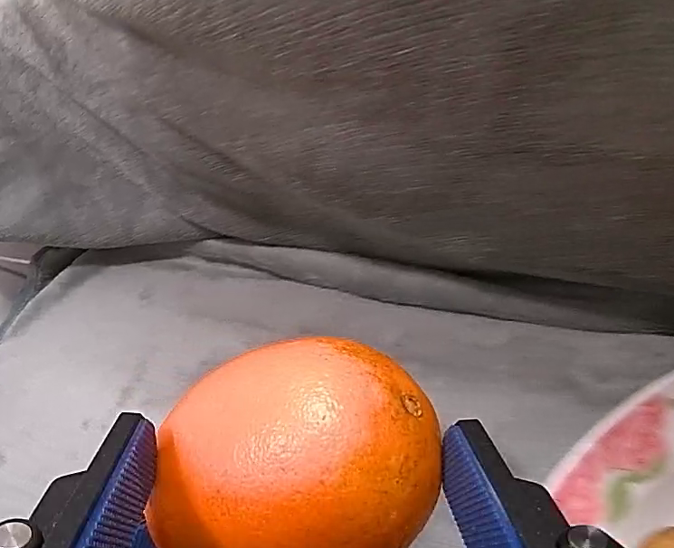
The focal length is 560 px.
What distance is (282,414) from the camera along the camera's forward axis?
0.105 metres

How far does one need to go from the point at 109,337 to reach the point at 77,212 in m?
0.083

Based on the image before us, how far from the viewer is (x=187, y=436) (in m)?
0.113

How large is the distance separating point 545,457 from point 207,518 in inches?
4.98

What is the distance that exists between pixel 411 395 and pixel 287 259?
6.98 inches

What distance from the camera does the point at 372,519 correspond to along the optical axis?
0.102 metres

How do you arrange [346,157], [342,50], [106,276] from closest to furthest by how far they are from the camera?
[342,50] < [346,157] < [106,276]

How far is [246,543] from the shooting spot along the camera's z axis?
101 millimetres

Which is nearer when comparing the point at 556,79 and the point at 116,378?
the point at 556,79

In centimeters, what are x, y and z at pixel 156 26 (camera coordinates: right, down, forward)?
(-6.0, -8.5, 16.9)

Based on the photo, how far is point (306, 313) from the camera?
268 mm

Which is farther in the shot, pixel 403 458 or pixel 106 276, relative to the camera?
pixel 106 276

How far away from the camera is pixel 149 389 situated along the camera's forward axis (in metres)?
0.279

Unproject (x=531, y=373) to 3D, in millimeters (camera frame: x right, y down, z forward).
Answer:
(75, 38, 202)

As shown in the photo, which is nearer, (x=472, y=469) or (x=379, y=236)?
(x=472, y=469)

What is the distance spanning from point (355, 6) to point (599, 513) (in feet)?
0.515

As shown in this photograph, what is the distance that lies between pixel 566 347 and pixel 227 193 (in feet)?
0.548

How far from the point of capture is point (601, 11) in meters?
0.101

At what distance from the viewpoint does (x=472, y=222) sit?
18.5 centimetres

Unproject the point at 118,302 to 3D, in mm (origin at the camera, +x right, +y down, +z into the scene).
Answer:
(-139, 18, 335)

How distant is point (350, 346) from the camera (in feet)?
0.401

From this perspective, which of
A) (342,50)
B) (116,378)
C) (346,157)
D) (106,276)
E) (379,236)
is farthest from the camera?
(106,276)

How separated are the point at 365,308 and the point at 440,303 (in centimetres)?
3.5
